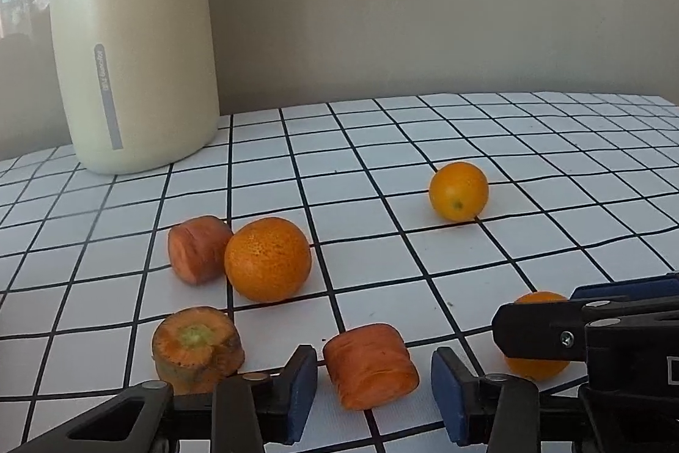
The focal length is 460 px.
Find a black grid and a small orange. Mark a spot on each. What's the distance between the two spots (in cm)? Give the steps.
Black grid: at (605, 187), depth ≈ 30.3 cm
Small orange: at (269, 257), depth ≈ 18.7 cm
Gap across the image ≈ 21.8 cm
Depth gap = 30.3 − 18.7 = 11.6 cm
Total distance = √(gap across the image² + depth gap²) = √(21.8² + 11.6²) = 24.7 cm
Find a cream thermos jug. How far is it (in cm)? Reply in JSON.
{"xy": [129, 5], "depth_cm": 24.7}
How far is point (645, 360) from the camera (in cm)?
8.1
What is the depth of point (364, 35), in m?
0.435
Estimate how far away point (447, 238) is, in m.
0.248
